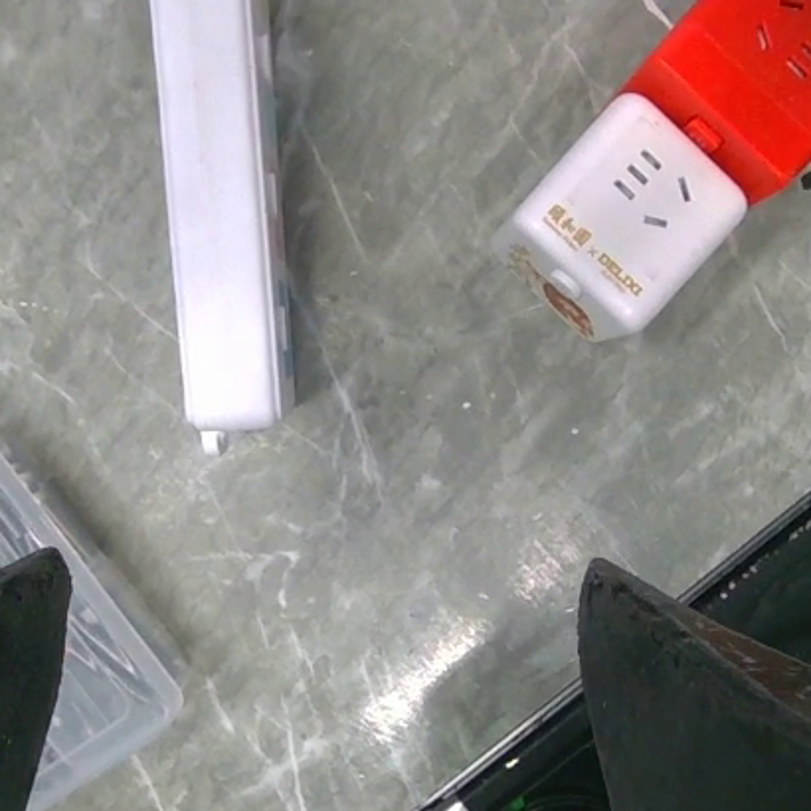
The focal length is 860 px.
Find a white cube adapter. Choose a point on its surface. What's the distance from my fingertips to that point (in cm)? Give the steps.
Where the fingertips would meet: pixel (322, 572), depth ≈ 14.9 cm
White cube adapter: pixel (630, 210), depth ≈ 27.0 cm
Ahead = object depth − fingertip depth = 27.0 − 14.9 = 12.1 cm
Right of the fingertips ≈ 9.3 cm
Down from the fingertips ≈ -10.0 cm
Total distance = √(ahead² + right² + down²) = √(12.1² + 9.3² + (-10.0)²) = 18.2 cm
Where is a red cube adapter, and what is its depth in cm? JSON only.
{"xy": [758, 76], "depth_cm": 25.9}
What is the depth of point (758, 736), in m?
0.082
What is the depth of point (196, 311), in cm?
26.2
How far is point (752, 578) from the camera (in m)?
0.346
